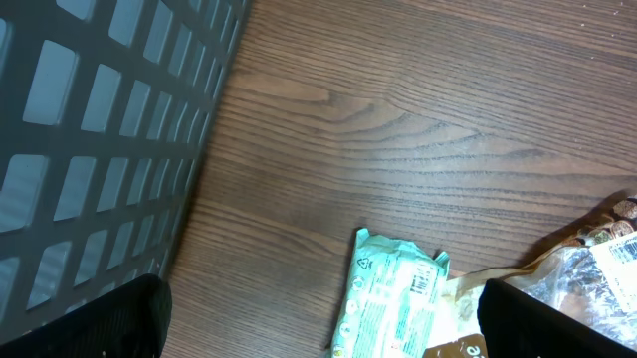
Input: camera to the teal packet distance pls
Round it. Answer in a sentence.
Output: I'd estimate 26 centimeters.
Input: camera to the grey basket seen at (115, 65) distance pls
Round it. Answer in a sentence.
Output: I'd estimate 13 centimeters.
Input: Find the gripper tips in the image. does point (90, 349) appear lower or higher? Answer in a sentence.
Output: In the image, point (90, 349) appears lower than the gripper tips.
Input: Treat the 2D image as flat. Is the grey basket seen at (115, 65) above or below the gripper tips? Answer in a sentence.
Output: The grey basket seen at (115, 65) appears above the gripper tips in the 2D image.
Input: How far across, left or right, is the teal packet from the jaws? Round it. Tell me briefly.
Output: Probably 6 centimeters right.
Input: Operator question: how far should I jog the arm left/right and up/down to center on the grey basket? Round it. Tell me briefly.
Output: 8 centimeters left and 6 centimeters up, then it's aligned.
